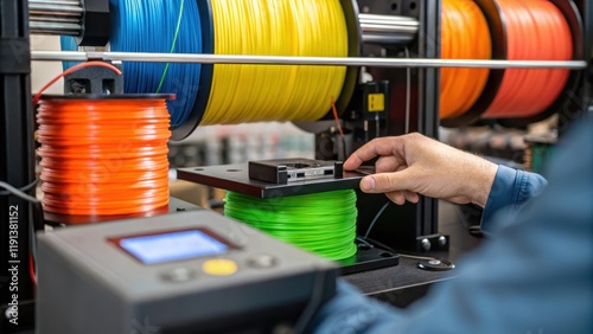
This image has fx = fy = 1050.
1. How far into the scene is the green filament spool at (303, 219), counting from the camera, in m?
1.27
2. How far into the scene is the red wire at (74, 70), counting from the camera, in m?
1.13
3. How far into the scene is the spool holder at (291, 187), counting from the camera, in m?
1.20
4. How far into the scene is the orange filament spool at (103, 156), counting from the camera, in m?
1.09
5. How far into the scene is pixel (118, 23), counting from the camera, in m?
1.27
6. How far into the scene is pixel (238, 83), counting from the camera, in m?
1.35
7. how far away is pixel (362, 111) from the camera in this shot
Report lengths in m.
1.44
